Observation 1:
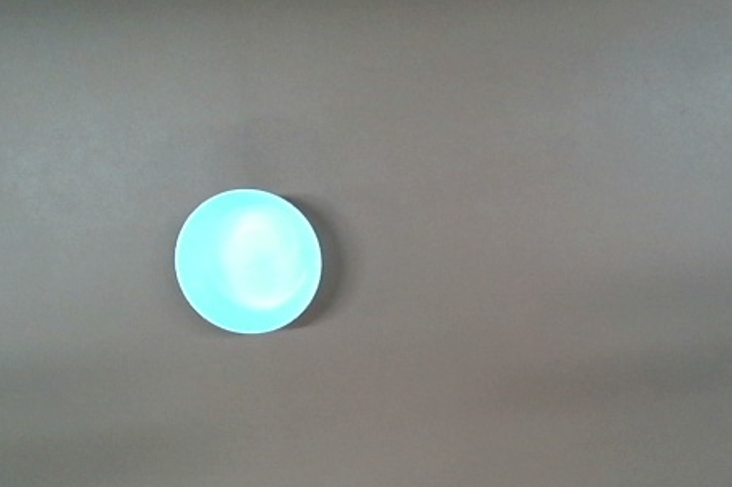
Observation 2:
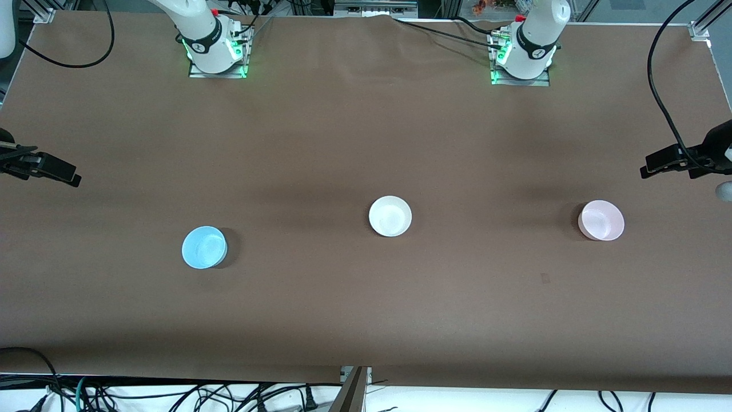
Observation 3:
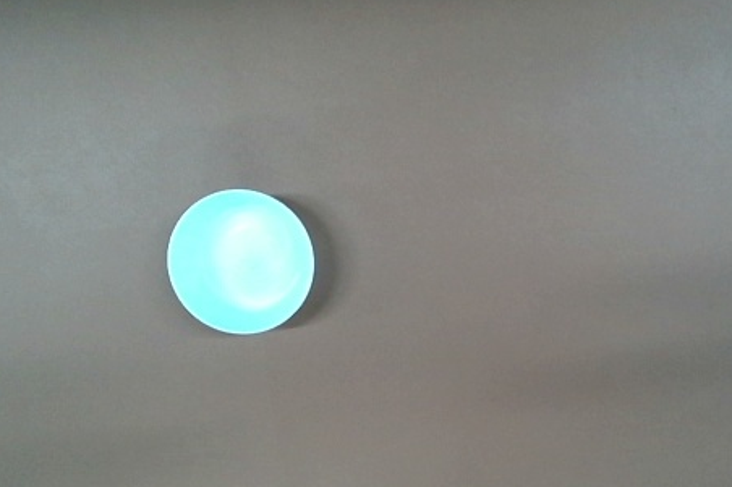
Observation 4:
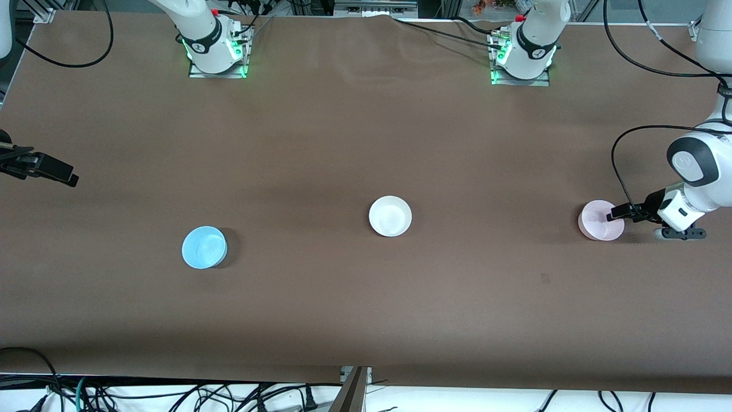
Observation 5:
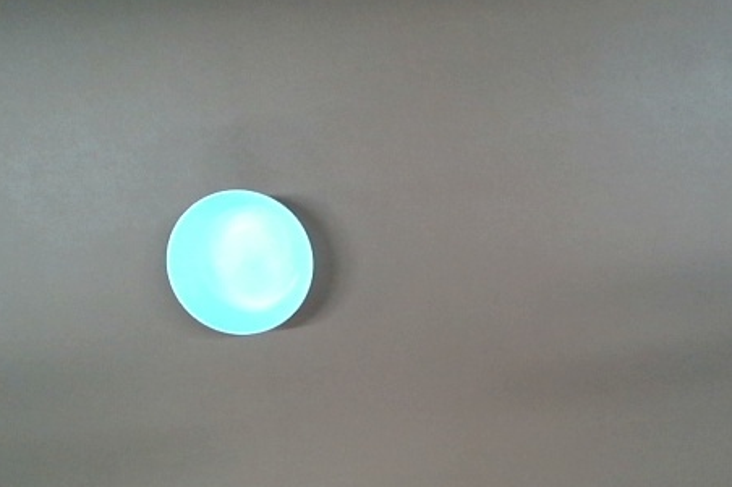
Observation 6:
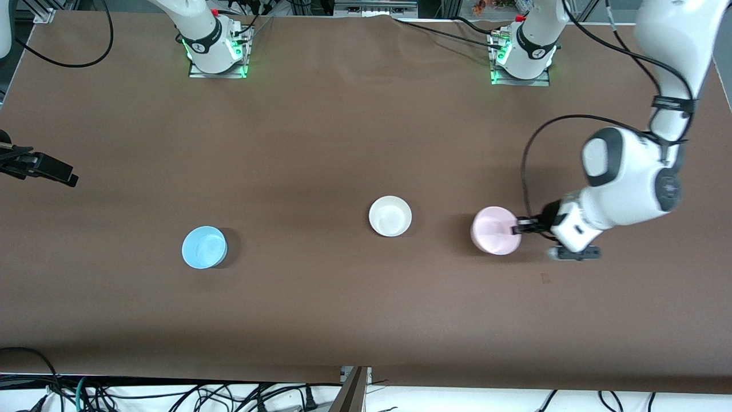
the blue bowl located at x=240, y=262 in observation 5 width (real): 12.4 centimetres
